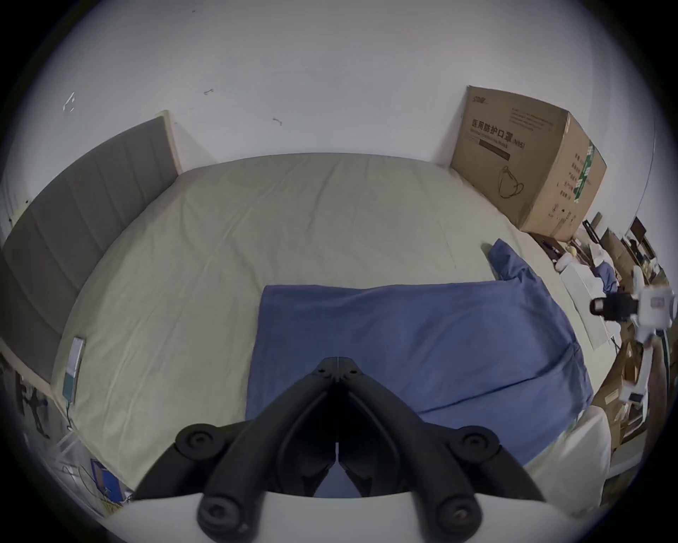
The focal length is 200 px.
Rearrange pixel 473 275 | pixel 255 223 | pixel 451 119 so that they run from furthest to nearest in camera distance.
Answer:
pixel 451 119 → pixel 255 223 → pixel 473 275

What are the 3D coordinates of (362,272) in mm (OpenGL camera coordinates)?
(39, 0, -343)

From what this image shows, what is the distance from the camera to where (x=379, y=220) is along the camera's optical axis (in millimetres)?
455

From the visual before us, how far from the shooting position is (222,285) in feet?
1.012

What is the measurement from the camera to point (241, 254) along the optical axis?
36.0 centimetres

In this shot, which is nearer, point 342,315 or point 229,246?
point 342,315

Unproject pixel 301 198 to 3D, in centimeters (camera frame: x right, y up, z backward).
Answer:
(-10.2, 20.0, -51.4)

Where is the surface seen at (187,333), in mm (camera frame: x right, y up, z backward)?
(-235, -95, -244)

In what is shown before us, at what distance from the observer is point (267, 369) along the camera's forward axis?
225 millimetres

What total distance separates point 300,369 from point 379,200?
46.3cm

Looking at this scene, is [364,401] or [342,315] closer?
[364,401]

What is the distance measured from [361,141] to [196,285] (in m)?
0.931

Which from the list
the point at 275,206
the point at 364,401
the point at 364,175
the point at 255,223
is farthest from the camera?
the point at 364,175

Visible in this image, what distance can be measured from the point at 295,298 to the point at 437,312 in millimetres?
225

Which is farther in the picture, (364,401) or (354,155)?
(354,155)

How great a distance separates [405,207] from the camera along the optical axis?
0.511 meters

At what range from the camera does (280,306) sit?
0.947 feet

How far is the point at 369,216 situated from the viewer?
46.4 centimetres

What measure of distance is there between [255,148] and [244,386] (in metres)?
1.015

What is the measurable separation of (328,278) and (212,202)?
46.3cm

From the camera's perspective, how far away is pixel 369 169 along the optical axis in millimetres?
699

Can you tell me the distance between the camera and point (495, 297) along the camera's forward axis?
1.033ft

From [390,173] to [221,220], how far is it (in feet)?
1.965
